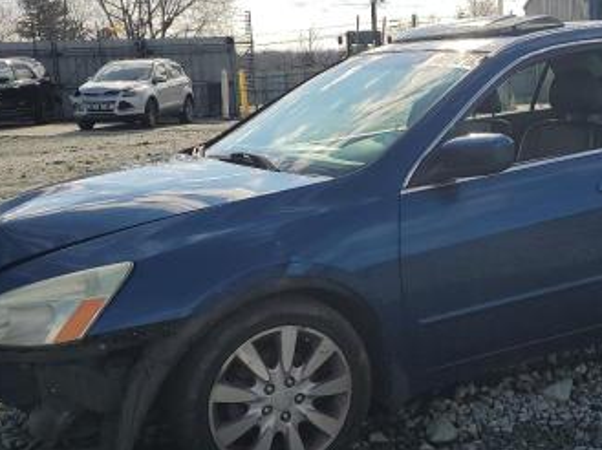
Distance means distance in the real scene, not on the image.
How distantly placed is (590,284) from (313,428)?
140 centimetres

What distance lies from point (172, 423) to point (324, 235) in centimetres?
84

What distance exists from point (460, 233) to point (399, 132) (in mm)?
476

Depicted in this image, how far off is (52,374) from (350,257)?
109 cm

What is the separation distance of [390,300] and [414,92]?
1006mm

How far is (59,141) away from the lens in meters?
19.5

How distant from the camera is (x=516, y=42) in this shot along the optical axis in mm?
4200

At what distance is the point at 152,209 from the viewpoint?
11.6 feet

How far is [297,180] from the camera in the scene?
147 inches

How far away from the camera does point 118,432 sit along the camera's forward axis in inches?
125

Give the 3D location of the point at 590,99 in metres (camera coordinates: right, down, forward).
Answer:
(1.32, -0.58, 4.35)

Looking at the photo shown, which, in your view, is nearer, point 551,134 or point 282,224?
point 282,224

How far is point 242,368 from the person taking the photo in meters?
3.37

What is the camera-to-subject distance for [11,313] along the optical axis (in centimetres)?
324

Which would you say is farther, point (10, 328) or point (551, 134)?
point (551, 134)

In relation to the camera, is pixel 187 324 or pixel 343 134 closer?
pixel 187 324

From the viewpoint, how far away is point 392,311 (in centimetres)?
360

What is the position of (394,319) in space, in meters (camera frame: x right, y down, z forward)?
(0.35, 0.35, 3.61)

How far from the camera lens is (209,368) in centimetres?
327

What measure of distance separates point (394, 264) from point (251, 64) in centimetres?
3009

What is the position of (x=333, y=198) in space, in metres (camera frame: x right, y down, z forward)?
(0.12, -0.10, 3.58)
